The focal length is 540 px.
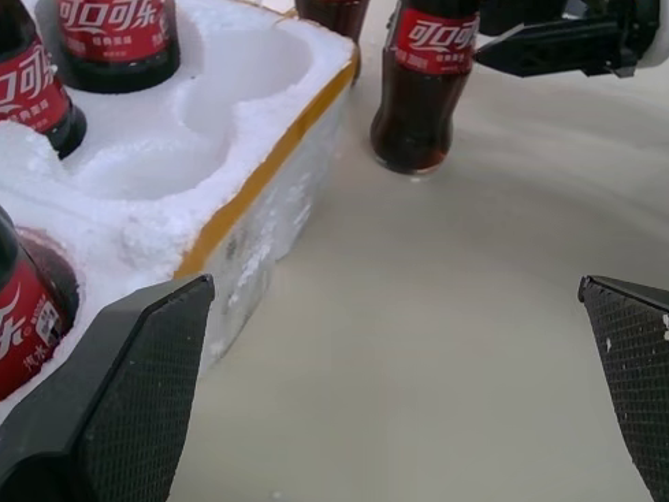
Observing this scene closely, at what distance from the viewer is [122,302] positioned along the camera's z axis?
0.082 metres

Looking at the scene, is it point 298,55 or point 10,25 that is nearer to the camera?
point 10,25

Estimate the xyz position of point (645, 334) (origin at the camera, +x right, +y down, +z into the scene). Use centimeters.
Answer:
(4.7, 1.3, 8.0)

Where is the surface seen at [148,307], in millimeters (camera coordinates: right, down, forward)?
(-27, 8, 78)

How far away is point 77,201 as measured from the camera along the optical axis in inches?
7.15

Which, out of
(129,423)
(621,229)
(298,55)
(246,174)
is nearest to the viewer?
(129,423)

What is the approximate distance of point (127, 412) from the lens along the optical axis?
0.066 metres

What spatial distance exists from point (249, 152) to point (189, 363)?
13.2 centimetres

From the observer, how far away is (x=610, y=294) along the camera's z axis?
91 mm

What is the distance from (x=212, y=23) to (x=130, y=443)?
257 mm

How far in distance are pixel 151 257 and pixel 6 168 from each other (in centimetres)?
6.9

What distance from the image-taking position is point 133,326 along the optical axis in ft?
0.238

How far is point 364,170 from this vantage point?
35.9 cm

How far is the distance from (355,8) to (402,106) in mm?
101

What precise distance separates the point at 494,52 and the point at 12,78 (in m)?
0.234

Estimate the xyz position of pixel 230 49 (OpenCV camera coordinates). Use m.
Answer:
(-0.053, -0.103, 0.279)

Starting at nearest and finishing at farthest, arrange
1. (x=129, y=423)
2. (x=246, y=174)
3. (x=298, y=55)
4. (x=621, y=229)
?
1. (x=129, y=423)
2. (x=246, y=174)
3. (x=298, y=55)
4. (x=621, y=229)

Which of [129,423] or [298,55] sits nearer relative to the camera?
[129,423]

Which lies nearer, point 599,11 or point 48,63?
point 48,63

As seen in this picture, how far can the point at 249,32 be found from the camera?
279 millimetres

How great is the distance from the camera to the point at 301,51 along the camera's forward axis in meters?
0.269

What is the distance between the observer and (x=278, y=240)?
0.895ft

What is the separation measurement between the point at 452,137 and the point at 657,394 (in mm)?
305
